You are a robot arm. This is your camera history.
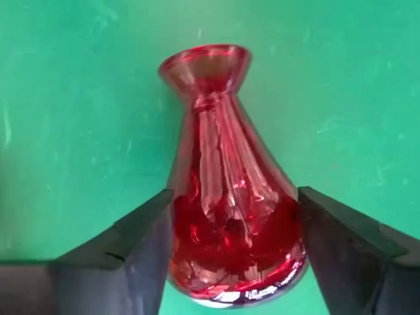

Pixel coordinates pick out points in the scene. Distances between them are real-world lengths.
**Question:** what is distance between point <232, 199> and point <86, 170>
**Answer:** 89 millimeters

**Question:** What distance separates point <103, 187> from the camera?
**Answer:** 148 millimeters

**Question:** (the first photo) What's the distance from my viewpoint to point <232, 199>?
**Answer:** 94 millimeters

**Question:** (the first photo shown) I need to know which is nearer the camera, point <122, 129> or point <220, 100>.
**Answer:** point <220, 100>

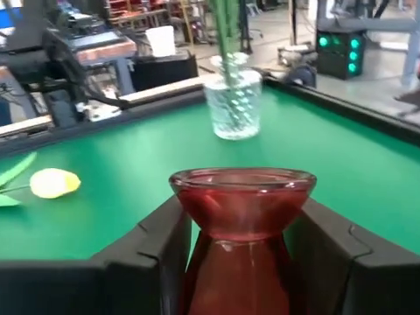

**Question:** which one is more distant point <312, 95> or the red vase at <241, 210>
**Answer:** point <312, 95>

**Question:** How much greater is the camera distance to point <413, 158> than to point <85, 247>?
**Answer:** 47 millimeters

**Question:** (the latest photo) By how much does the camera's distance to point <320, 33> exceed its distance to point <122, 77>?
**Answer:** 1550 millimeters

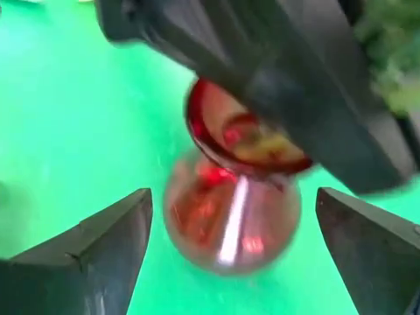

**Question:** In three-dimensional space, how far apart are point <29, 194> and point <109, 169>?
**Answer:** 50 millimeters

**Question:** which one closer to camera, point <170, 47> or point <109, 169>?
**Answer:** point <170, 47>

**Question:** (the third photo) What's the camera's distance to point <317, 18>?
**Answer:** 55 millimeters

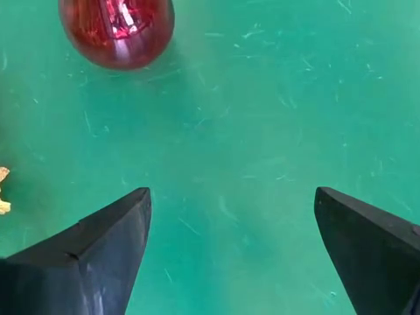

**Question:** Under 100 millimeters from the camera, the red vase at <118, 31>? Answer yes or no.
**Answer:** no

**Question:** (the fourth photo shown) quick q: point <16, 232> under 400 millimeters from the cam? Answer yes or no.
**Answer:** yes

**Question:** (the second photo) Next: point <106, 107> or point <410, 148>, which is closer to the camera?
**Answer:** point <410, 148>

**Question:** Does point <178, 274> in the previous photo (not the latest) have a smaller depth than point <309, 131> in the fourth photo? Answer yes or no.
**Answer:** yes

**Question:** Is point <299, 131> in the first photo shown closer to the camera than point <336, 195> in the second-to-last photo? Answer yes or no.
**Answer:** no

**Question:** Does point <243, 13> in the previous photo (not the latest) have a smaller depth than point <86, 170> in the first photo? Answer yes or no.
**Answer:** yes

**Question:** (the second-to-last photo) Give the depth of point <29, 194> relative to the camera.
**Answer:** 171 millimeters

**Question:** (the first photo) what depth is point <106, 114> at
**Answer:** 142 millimeters

